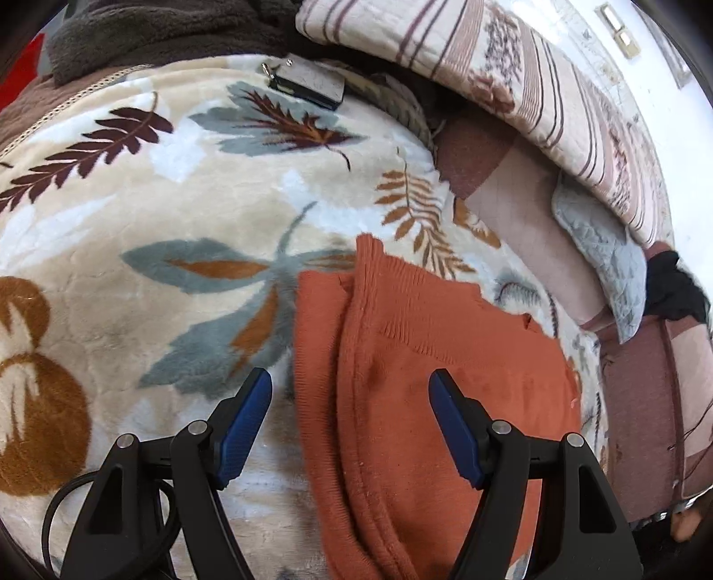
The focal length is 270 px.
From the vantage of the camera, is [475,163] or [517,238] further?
[517,238]

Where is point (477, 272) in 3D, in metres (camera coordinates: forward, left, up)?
(0.313, -0.157, 0.034)

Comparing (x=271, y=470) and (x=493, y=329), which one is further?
(x=493, y=329)

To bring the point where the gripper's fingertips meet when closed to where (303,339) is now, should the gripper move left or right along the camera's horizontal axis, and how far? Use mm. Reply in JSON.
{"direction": "left", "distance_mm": 22}

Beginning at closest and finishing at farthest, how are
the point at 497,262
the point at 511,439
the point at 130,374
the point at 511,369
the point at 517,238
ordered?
the point at 511,439 → the point at 130,374 → the point at 511,369 → the point at 497,262 → the point at 517,238

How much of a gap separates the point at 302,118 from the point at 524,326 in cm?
36.8

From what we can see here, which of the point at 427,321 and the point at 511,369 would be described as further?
the point at 511,369

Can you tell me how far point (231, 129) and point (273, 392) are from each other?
0.666 ft

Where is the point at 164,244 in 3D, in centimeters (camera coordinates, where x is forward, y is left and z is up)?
(11.9, 9.8, 2.9)

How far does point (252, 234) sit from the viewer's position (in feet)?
0.51

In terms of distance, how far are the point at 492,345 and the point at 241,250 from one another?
219 millimetres

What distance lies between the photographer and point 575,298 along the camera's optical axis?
0.56 meters

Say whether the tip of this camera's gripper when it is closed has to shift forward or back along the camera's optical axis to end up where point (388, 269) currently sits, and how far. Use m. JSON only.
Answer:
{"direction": "forward", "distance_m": 0.050}

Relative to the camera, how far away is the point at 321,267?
17.5 centimetres

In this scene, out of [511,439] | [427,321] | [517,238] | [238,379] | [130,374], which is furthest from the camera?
[517,238]

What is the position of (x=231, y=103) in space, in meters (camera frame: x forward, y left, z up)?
(0.183, 0.106, 0.176)

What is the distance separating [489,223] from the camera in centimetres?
46.1

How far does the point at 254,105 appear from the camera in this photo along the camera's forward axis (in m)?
0.20

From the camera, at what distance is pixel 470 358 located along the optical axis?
20.1 cm

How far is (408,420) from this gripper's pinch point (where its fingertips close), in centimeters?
4.6

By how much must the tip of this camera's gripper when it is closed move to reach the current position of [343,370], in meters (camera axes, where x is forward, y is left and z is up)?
(-0.006, 0.003, 0.002)

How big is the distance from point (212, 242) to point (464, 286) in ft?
0.68

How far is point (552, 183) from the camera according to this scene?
0.37 m

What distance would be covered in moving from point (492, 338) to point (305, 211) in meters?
0.20

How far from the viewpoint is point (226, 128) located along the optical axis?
0.18 metres

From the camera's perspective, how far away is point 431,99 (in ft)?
1.06

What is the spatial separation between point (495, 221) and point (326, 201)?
39.6 cm
